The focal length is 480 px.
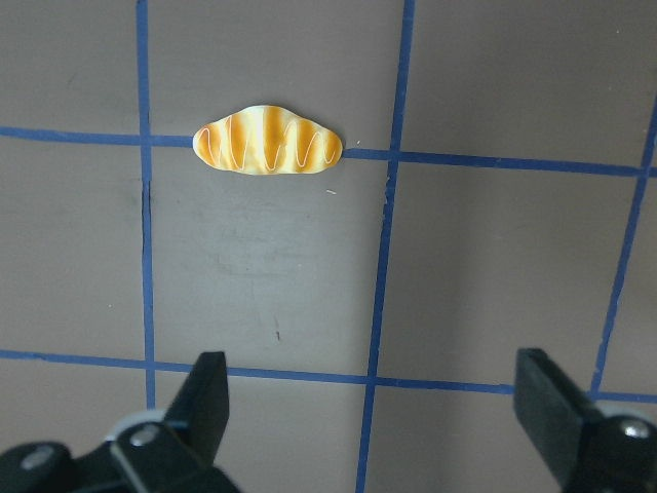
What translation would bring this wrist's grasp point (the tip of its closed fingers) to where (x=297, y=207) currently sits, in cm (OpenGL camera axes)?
(-5.0, 7.5, -31.2)

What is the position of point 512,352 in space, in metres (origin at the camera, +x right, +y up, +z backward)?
(0.185, -0.114, -0.506)

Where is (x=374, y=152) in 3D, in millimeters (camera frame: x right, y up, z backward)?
(35, 88, -457)

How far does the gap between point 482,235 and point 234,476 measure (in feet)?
1.268

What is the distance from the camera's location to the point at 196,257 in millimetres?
486

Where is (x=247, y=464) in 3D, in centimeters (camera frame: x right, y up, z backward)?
(-10.1, -25.0, -54.6)

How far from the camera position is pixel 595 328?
0.496 m

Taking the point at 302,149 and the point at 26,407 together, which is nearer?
the point at 302,149

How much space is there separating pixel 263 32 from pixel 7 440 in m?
0.528

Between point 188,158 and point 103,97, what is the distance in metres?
0.095

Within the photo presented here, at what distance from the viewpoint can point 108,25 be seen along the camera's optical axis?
433 mm

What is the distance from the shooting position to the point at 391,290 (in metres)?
0.491

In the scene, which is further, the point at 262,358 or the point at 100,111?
the point at 262,358

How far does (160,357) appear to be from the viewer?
1.690ft

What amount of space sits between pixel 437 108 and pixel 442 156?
45mm

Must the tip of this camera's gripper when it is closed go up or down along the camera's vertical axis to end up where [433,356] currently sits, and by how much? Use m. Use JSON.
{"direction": "down", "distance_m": 0.080}

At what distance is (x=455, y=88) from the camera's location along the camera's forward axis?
441mm

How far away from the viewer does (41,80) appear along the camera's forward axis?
0.446 metres

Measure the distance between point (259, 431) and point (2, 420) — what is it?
0.952 feet

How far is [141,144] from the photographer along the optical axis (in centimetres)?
45.9

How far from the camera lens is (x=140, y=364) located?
51.7 centimetres

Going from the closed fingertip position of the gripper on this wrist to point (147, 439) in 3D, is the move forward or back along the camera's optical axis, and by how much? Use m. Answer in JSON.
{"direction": "back", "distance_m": 0.063}

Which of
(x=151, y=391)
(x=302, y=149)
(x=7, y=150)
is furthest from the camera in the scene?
(x=151, y=391)

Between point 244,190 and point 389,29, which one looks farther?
point 244,190

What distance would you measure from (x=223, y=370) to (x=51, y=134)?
16.76 inches

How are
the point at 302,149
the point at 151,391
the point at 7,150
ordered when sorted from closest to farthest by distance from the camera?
the point at 302,149
the point at 7,150
the point at 151,391

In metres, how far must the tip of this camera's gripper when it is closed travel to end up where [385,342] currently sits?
0.355
